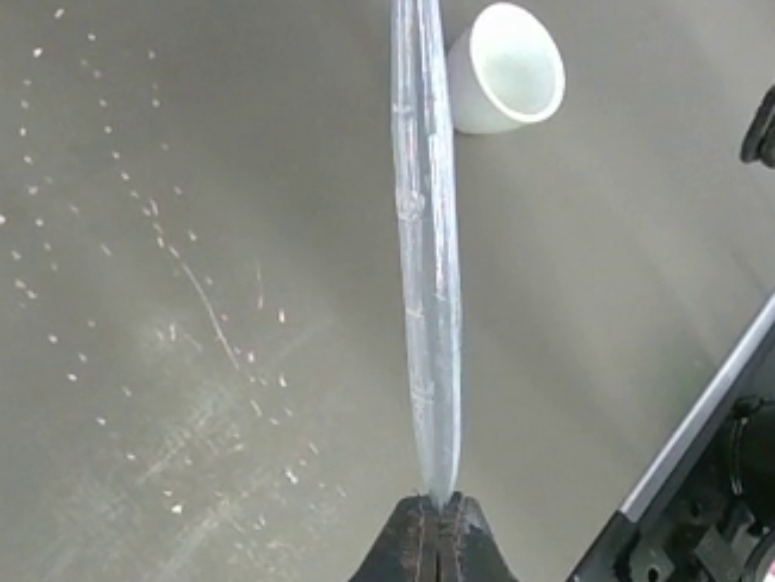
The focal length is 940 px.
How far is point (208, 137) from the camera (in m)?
0.318
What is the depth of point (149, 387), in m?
0.296
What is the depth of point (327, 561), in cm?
32.4
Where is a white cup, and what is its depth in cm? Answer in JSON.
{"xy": [506, 67], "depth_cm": 35.5}
